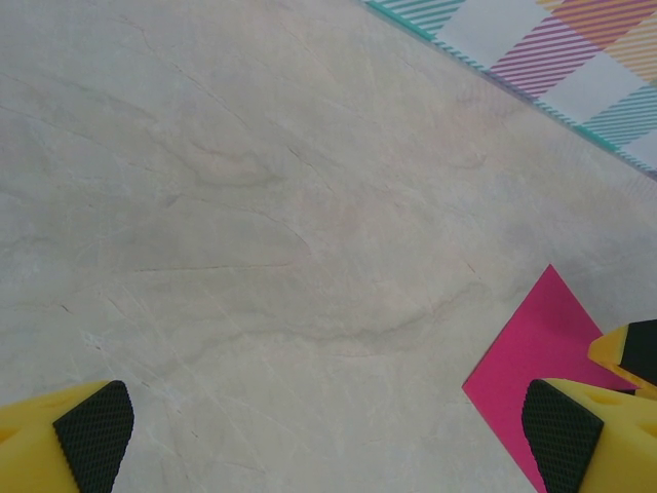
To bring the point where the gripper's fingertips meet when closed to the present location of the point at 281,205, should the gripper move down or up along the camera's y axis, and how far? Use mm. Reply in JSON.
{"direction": "up", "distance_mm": 66}

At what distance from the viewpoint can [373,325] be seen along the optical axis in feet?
0.98

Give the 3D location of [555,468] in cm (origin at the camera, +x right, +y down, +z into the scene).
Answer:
(4.8, 4.5, 8.2)

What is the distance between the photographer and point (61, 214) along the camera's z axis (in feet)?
0.76

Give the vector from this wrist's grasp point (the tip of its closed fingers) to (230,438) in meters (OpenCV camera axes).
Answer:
(-0.054, 0.075, 0.140)

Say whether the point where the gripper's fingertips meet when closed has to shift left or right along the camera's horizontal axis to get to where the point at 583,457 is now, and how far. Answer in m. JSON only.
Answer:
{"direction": "right", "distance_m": 0.047}

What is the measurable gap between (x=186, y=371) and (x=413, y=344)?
0.17 meters

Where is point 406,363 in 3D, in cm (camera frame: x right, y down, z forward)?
(6.2, 8.6, 30.1)

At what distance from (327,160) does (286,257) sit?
0.10m

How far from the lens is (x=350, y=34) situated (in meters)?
0.40

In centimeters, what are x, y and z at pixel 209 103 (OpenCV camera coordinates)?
(-8.4, -10.8, 29.9)

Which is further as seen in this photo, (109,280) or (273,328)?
(273,328)

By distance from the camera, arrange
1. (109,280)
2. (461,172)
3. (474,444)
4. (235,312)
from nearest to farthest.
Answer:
(109,280) < (235,312) < (474,444) < (461,172)

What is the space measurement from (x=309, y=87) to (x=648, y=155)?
554 mm

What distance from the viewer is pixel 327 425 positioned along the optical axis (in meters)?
0.26

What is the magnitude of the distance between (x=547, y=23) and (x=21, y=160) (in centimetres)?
51.4

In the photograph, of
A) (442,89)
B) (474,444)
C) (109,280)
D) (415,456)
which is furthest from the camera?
(442,89)

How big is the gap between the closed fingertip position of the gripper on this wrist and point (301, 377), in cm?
17.8

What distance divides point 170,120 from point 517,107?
410 millimetres

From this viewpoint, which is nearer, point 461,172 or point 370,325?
point 370,325

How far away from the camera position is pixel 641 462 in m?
0.06

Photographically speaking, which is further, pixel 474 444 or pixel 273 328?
pixel 474 444

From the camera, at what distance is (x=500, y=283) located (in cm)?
37.3

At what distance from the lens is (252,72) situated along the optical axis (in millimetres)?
326

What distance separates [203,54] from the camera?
31.1 centimetres

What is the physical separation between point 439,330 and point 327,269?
0.11 m

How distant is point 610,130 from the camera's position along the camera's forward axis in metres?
0.56
